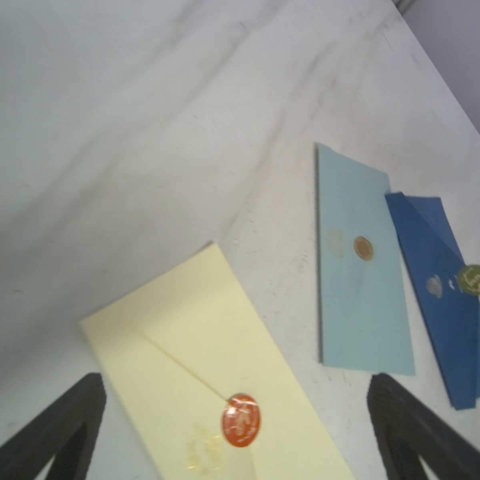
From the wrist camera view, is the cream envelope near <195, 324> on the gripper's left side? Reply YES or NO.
YES
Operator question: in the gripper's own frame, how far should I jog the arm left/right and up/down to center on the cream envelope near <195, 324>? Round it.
3 cm left, 6 cm down
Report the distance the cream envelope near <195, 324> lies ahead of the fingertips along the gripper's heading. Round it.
about 9 cm
